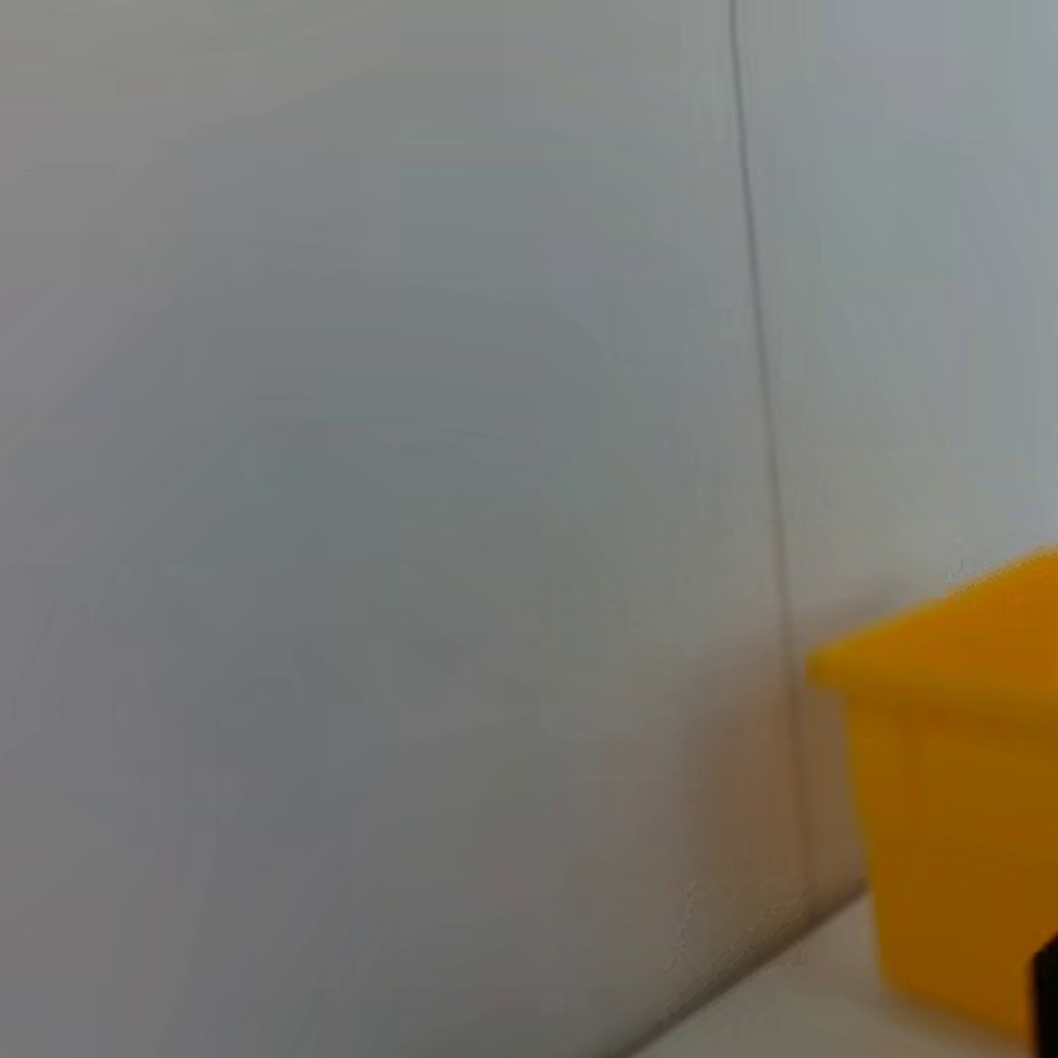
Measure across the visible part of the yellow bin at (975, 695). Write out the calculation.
True size ≈ 13.8 cm
Opposite edges: (956, 594), (956, 1010)
Size in pixels = 1010 - 594 = 416 px
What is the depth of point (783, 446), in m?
0.487
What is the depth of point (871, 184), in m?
0.507
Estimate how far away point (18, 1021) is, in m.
0.324
